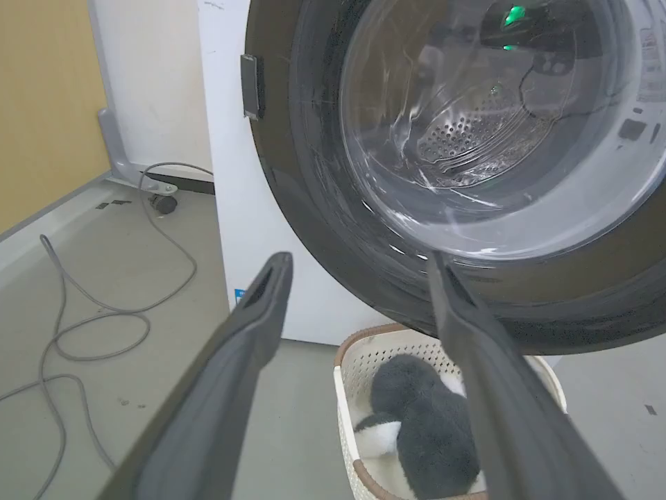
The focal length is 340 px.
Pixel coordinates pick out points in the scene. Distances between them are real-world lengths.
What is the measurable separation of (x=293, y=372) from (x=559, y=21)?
65.4 centimetres

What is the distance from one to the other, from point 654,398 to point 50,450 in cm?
109.0

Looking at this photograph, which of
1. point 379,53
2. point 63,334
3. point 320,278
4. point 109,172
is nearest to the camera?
point 379,53

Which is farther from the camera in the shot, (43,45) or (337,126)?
(43,45)

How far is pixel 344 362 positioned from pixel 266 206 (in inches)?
9.92

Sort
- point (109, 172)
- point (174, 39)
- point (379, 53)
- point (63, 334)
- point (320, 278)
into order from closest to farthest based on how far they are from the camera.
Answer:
point (379, 53) → point (320, 278) → point (63, 334) → point (174, 39) → point (109, 172)

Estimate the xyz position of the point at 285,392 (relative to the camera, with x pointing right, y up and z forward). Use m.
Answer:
(-0.084, -0.253, 0.616)

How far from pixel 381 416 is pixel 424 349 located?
5.30 inches

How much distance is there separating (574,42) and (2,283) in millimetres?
1131

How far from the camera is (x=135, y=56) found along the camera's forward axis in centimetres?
93.1

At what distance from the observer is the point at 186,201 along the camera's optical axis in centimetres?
110.8

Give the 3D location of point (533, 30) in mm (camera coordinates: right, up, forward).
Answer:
(219, 243, 343)

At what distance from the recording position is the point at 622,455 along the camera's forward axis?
0.539m

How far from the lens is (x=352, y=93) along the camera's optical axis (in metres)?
0.393

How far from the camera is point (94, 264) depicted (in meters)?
0.853

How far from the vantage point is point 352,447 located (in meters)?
0.386

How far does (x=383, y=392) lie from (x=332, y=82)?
442mm

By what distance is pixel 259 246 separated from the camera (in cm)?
53.3

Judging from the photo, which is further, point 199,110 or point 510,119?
point 199,110

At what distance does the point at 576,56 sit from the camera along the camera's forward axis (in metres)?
0.345

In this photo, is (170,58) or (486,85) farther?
(170,58)

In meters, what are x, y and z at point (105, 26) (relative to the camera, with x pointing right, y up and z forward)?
(-0.590, 0.581, 0.894)

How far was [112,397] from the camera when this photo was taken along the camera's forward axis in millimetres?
596
